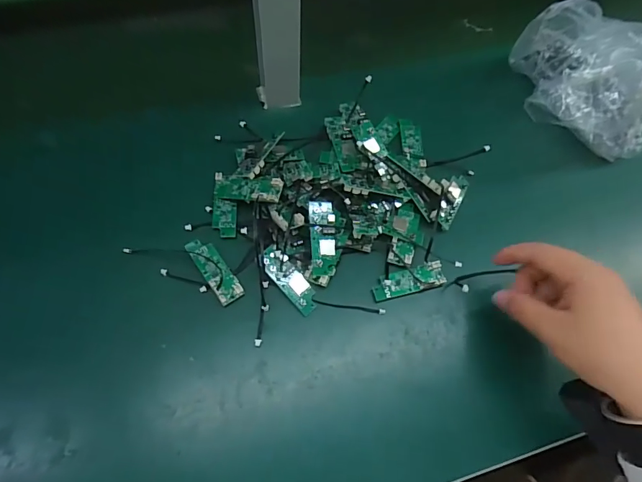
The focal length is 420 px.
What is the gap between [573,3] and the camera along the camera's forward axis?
1.437 ft

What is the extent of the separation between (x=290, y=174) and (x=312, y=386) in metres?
0.198

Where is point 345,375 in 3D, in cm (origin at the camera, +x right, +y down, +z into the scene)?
(2.1, 11.6, 35.9)

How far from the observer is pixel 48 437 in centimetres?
32.6

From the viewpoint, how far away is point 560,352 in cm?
30.0

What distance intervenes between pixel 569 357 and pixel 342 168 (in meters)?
0.263

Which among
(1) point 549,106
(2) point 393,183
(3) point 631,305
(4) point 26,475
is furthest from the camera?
(1) point 549,106

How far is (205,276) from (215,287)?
0.054ft

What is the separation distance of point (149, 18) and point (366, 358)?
46.3cm

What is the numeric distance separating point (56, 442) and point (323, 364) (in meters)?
0.216

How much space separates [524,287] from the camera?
1.175 ft

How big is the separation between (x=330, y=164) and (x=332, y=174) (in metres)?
0.015

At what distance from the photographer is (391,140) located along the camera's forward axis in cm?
46.4

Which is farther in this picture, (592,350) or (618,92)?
(618,92)

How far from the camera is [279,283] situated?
1.240 feet

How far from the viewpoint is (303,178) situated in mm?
405

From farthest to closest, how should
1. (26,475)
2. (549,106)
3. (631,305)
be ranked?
(549,106) > (26,475) > (631,305)

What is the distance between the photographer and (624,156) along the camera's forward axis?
0.463 m

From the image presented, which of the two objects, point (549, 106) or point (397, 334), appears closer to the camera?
point (397, 334)

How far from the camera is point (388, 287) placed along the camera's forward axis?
0.387 meters

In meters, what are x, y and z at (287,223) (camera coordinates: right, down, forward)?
(-0.030, -0.016, 0.374)

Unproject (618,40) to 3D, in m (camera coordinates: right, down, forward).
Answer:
(0.317, -0.213, 0.442)

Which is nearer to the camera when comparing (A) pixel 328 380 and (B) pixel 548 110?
(A) pixel 328 380
